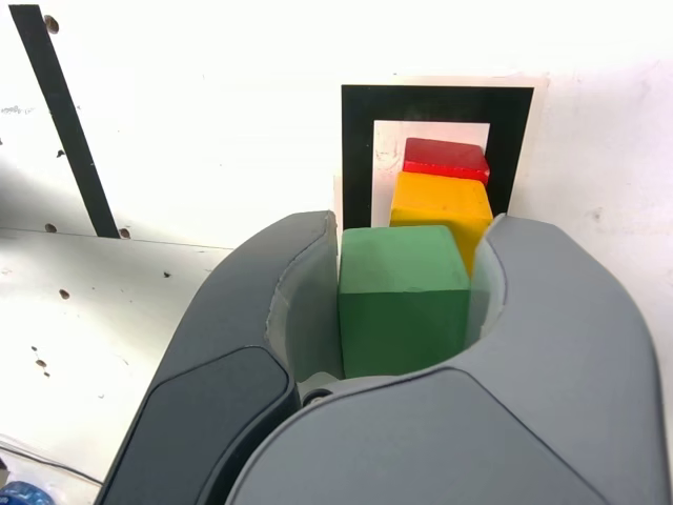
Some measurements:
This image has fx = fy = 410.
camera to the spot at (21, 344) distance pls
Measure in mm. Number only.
403
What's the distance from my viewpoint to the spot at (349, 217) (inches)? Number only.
10.3
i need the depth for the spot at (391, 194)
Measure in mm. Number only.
247
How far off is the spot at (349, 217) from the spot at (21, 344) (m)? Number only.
0.367
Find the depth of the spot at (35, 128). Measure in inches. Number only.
10.7
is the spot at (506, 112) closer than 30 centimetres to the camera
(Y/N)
Y
